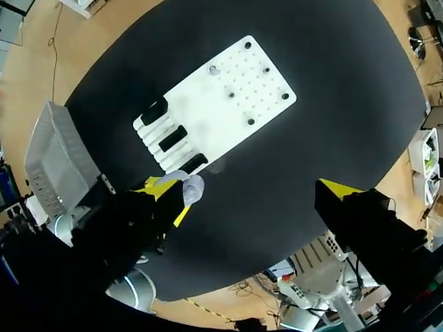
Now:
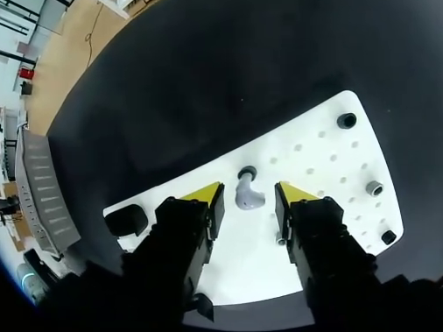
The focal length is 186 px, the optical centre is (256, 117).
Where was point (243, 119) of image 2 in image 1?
[208, 51]
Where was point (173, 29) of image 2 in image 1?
[171, 19]
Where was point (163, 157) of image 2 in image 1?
[173, 74]
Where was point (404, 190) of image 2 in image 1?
[287, 75]
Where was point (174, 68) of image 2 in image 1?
[175, 36]
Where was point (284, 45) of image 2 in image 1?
[222, 22]
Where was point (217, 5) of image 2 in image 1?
[191, 7]
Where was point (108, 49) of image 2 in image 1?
[127, 32]
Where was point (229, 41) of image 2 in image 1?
[199, 23]
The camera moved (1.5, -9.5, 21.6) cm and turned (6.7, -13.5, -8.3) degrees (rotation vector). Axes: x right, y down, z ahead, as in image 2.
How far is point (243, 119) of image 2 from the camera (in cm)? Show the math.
Match in image 1: (208, 51)
Lens distortion: too large to triangulate
Estimated depth ≈ 14.3 cm
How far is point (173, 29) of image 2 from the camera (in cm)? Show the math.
Match in image 1: (171, 19)
Lens distortion: too large to triangulate
Estimated depth ≈ 15.9 cm
